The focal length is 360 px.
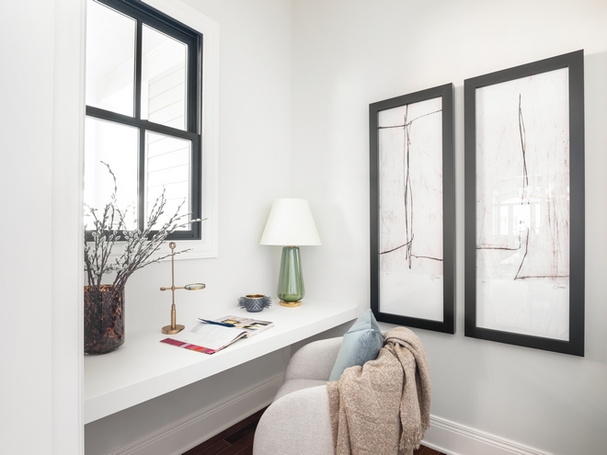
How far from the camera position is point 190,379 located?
129cm

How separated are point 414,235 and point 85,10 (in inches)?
66.8

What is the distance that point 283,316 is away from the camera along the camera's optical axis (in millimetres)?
1988

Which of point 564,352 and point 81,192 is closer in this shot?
point 81,192

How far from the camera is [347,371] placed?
124 cm

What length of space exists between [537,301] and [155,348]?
168cm

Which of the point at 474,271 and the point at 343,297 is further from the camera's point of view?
the point at 343,297

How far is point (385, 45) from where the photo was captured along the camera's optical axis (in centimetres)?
212

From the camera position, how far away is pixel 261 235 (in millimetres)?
2377

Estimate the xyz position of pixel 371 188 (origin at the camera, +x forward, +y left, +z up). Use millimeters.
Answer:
(2121, -403, 230)

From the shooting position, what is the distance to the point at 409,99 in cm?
197

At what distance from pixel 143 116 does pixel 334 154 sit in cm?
115

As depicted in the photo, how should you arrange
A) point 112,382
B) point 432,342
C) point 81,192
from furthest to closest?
point 432,342 > point 112,382 > point 81,192

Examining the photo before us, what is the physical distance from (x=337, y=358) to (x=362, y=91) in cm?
158

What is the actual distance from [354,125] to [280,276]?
106 centimetres

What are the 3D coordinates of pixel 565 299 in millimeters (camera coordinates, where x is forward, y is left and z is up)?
(1550, -1140, -312)

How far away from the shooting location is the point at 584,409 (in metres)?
1.53

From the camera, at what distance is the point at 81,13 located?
30.7 inches

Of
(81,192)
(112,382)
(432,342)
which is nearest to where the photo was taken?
(81,192)

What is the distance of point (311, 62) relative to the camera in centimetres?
247

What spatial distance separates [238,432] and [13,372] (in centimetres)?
165

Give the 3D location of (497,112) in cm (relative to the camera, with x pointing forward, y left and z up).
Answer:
(171, -93, 55)

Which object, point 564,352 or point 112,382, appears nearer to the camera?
point 112,382
